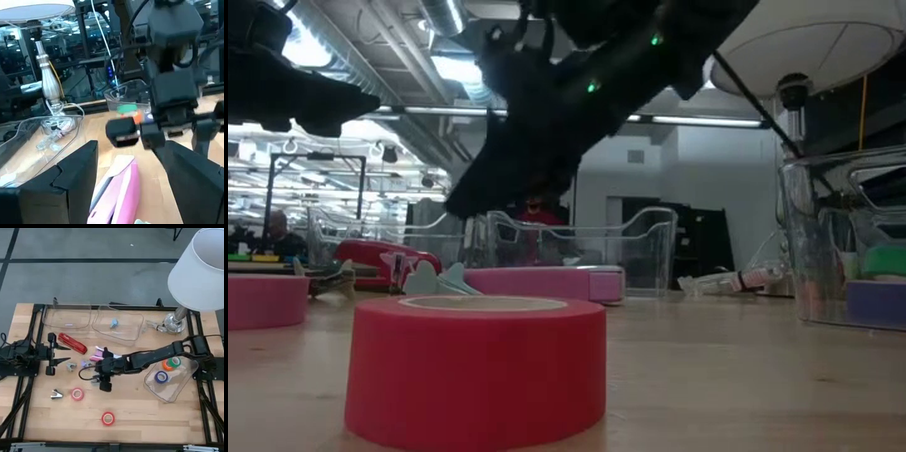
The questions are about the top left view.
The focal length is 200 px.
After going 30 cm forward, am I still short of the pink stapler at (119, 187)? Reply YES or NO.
NO.
